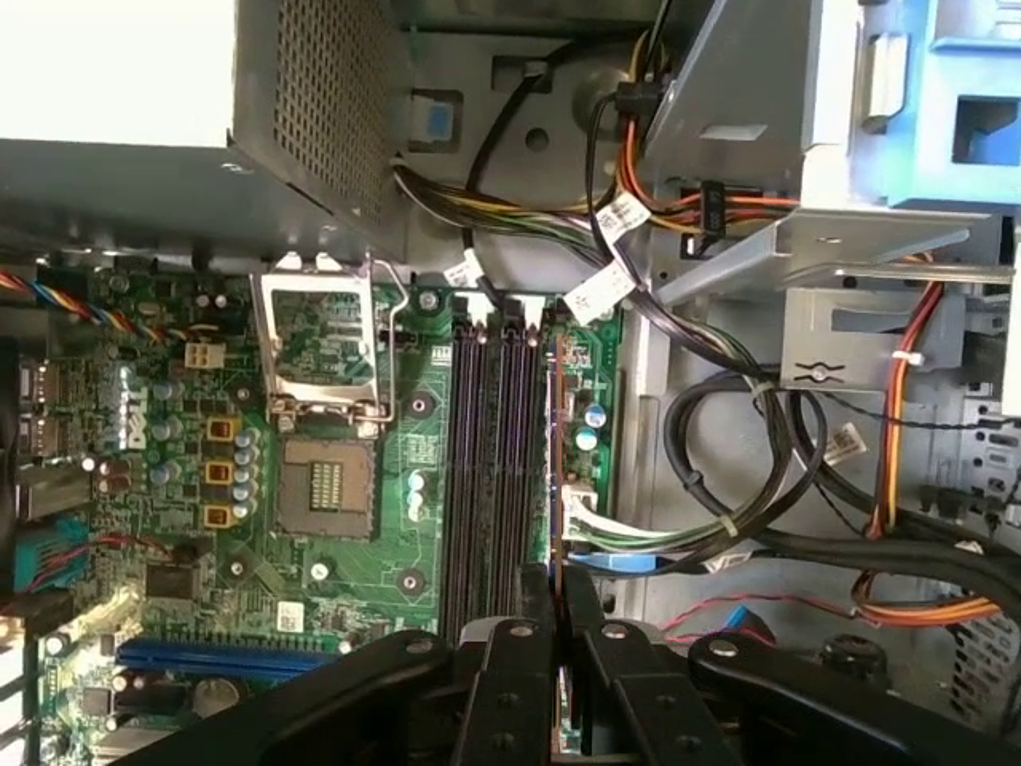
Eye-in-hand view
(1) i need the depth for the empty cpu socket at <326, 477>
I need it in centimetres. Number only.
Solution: 26.6
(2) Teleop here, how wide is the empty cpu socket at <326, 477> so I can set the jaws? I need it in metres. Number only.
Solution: 0.040
